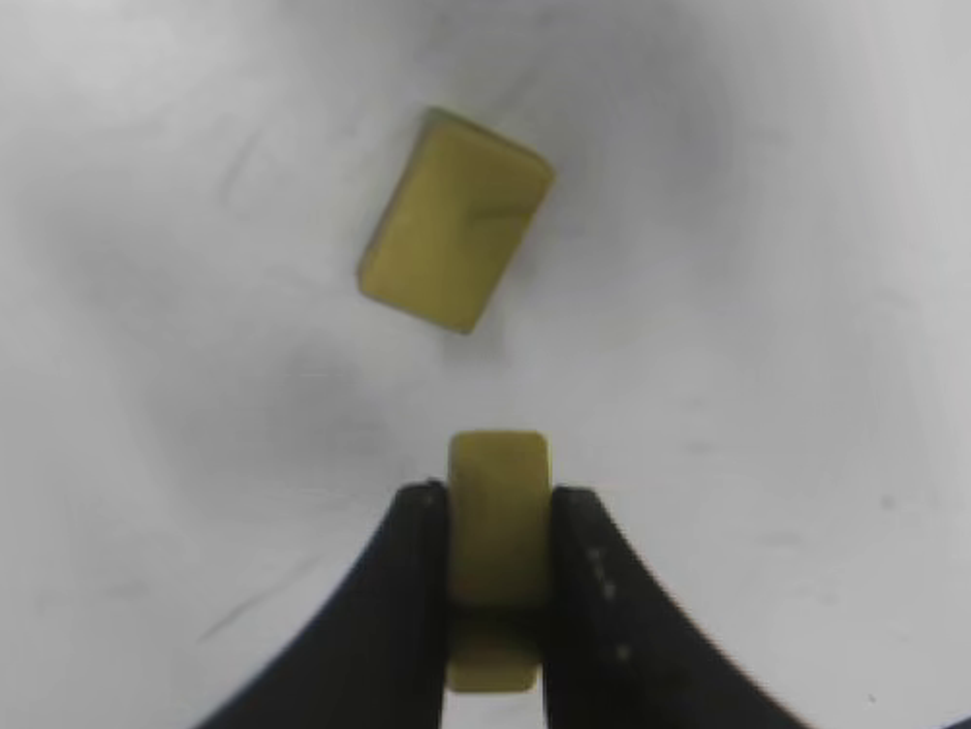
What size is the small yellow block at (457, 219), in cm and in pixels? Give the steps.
Real size: about 3.1 cm
Opposite edges: (414, 313), (496, 135)
Size in the image = sqrt((496 - 414)^2 + (313 - 135)^2) = 196 px
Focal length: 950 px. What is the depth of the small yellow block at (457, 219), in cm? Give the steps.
Depth = focal length * real size / size in the image = 950 * 3.1 / 196 = 15.0 cm
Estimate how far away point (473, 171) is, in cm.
14.8
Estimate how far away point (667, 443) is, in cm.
19.0
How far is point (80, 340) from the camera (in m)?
0.160
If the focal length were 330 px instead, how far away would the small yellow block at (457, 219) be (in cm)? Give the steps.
Depth = focal length * real size / size in the image = 330 * 3.1 / 196 = 5.2 cm
